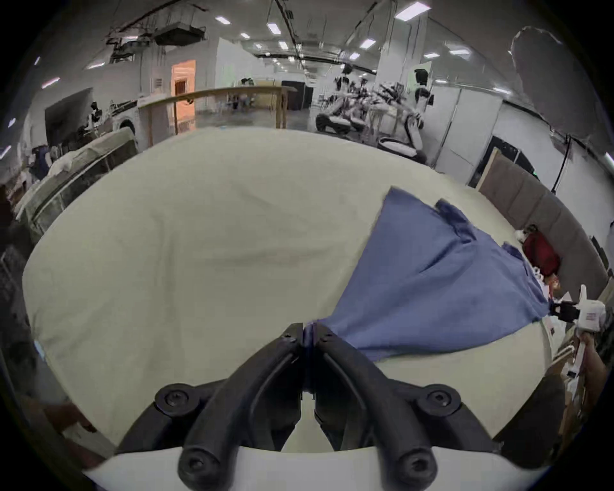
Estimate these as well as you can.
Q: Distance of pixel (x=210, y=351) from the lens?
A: The depth is 0.129 metres.
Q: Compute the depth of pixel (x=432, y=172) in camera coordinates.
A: Its depth is about 0.804 metres.
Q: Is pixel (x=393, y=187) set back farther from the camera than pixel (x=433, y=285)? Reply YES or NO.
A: YES
